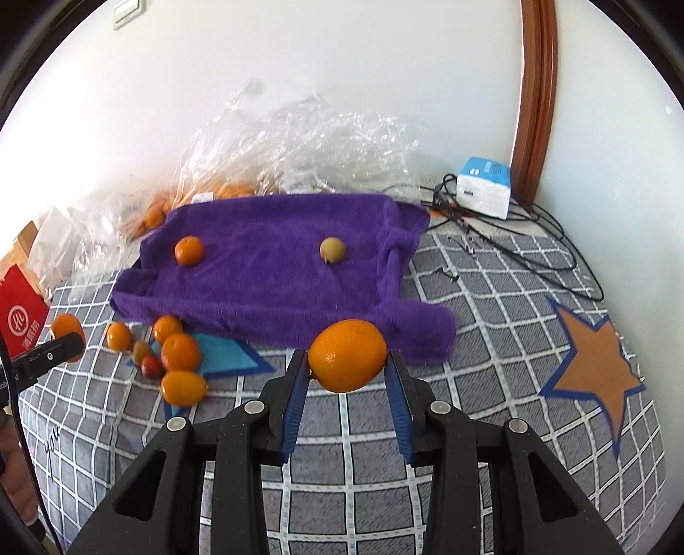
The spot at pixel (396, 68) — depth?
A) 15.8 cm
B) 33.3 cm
B)
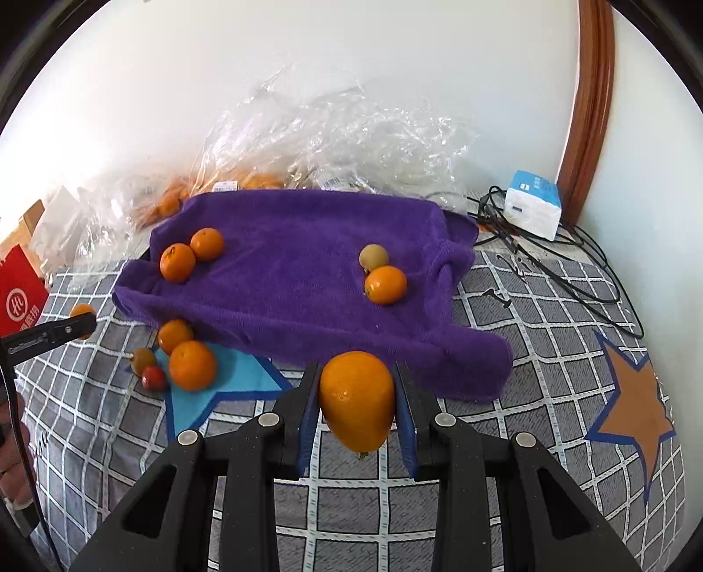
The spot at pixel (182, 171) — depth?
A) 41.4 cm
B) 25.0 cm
A)
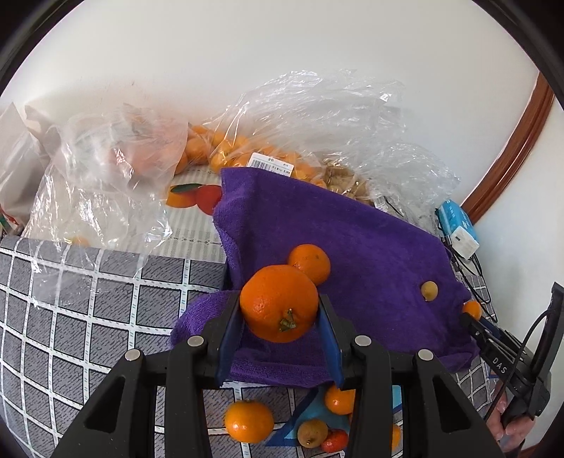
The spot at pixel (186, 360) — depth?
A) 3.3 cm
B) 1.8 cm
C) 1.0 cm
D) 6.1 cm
D)
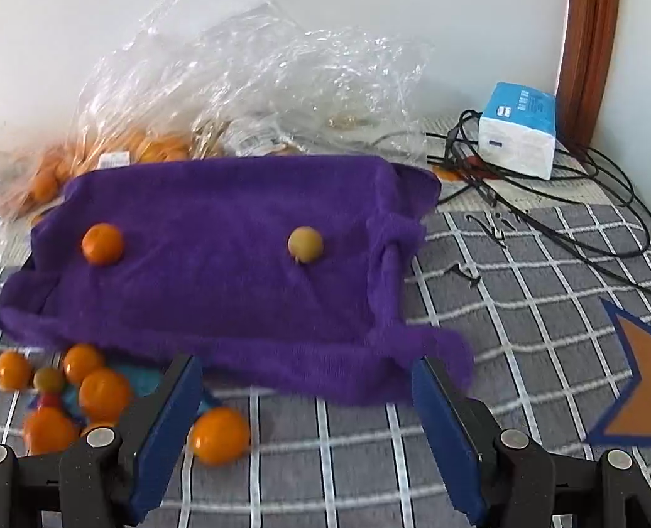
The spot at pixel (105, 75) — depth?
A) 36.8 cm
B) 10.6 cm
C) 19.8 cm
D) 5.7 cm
A)
